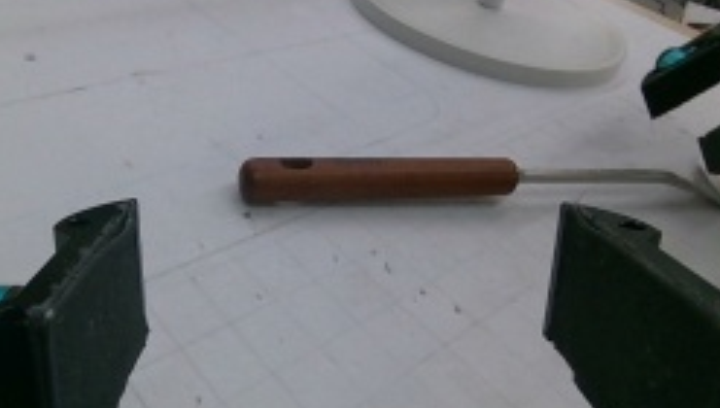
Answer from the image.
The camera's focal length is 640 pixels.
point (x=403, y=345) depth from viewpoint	8.7 inches
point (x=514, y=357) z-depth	9.1 inches
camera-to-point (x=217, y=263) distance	9.0 inches
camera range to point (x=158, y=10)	15.1 inches
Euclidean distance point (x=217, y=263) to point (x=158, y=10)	8.8 inches
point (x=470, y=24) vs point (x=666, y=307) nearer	Point (x=666, y=307)
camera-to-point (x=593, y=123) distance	15.7 inches
